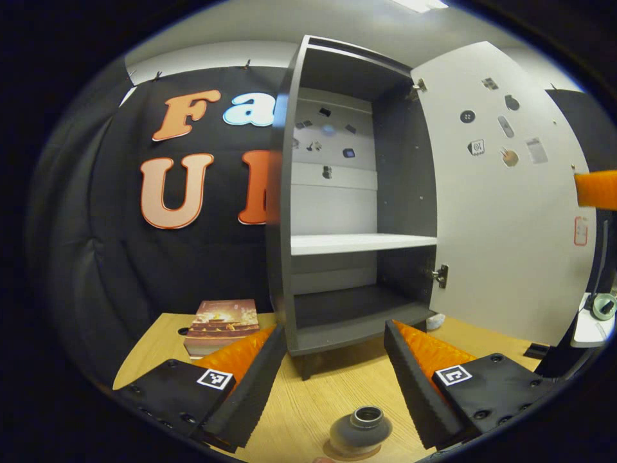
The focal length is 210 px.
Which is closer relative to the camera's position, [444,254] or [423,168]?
[444,254]

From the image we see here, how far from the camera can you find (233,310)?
478 mm

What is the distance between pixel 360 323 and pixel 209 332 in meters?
0.324

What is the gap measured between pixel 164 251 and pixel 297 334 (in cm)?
58.9

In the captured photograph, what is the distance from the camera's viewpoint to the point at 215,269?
66.3 cm

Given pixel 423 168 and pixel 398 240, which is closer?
pixel 398 240

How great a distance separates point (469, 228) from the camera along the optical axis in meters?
0.312

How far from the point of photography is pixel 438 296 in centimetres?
37.5

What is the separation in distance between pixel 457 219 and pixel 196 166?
802 millimetres

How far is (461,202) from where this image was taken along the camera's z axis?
1.075 ft

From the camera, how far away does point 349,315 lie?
42.2 cm

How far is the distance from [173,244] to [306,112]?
0.686 metres

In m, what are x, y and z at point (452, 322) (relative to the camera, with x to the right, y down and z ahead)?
(0.446, 0.329, 0.470)

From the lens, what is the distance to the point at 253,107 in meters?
0.688

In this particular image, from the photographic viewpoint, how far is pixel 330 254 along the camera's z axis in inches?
23.05

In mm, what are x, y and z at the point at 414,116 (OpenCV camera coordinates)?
(284, -370, 435)

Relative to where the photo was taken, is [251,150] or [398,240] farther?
[251,150]

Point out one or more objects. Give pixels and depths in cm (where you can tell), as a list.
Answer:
- cabinet [344, 211]: 62.1 cm
- coaster [339, 452]
- wooden table [332, 399]
- bottle [361, 427]
